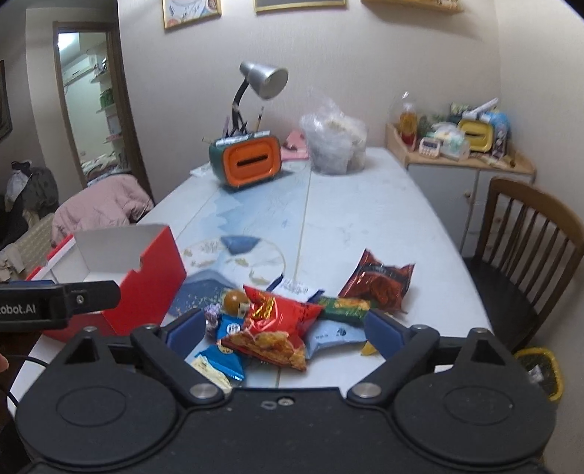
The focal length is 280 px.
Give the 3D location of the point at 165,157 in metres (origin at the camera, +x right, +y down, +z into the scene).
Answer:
(-0.669, -0.429, 1.320)

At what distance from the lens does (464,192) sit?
87.3cm

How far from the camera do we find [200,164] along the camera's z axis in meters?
1.317

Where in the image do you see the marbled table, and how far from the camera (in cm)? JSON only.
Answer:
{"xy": [366, 224], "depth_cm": 57.8}

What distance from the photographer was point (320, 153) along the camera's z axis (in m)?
0.836

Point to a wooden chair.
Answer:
[529, 246]

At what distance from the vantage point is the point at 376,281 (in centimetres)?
36.2

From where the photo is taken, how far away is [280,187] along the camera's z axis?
79.9cm

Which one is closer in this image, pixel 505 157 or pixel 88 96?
pixel 505 157

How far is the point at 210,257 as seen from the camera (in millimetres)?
531

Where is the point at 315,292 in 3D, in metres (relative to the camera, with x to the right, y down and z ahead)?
(0.035, 0.082, 0.404)

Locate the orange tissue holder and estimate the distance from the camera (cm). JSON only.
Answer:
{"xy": [245, 163], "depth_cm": 77.9}

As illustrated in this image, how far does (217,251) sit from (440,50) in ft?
4.005

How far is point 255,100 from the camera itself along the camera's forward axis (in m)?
1.124

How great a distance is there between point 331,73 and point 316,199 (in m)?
0.689

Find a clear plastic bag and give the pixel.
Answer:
(335,139)

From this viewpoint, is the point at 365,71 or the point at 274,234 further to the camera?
the point at 365,71

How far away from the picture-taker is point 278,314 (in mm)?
298

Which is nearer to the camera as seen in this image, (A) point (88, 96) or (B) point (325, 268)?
(B) point (325, 268)

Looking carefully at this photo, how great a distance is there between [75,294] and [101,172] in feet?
12.640

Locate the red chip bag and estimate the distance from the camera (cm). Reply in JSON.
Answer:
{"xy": [272, 328], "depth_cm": 28.6}

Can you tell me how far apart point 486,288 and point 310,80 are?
42.27 inches

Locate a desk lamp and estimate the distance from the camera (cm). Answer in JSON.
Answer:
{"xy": [261, 82], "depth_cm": 82.5}
